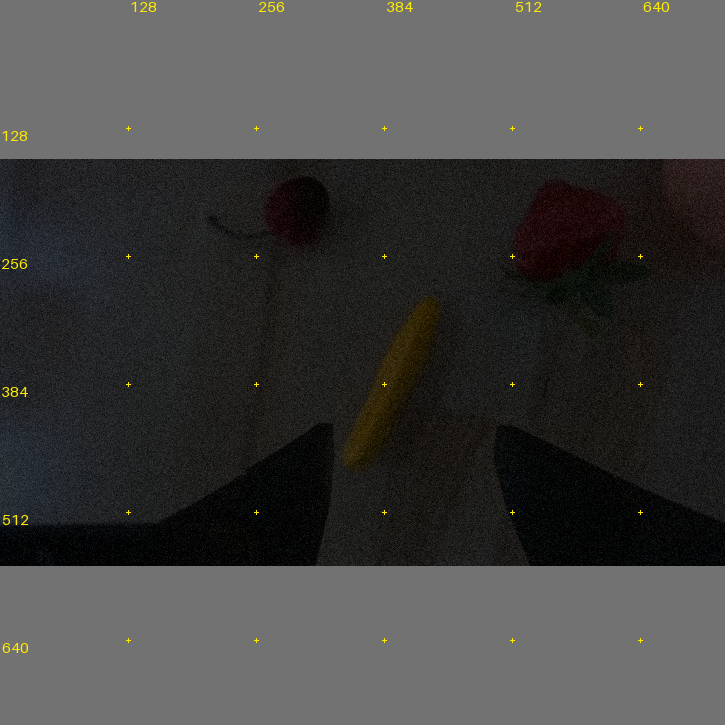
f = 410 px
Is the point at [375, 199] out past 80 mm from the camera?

Yes

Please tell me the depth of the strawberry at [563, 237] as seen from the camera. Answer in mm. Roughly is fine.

Somewhere near 118 mm.

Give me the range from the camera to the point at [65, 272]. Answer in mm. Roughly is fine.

Somewhere near 171 mm.

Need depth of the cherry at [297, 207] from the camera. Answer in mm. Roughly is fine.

About 139 mm from the camera.

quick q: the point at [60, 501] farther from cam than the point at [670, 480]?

Yes

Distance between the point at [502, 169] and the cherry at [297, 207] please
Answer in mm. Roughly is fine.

My estimate is 74 mm.

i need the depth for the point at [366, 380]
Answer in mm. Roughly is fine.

It's 152 mm away.

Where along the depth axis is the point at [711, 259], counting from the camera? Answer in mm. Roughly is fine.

Approximately 133 mm.

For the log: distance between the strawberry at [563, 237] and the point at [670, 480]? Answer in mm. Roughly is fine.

That's roughly 94 mm.

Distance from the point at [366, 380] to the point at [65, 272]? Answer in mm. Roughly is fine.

approx 132 mm

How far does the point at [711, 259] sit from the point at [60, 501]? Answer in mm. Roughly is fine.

Roughly 266 mm in a straight line.

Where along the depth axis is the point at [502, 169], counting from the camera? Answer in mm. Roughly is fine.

It's about 144 mm away.

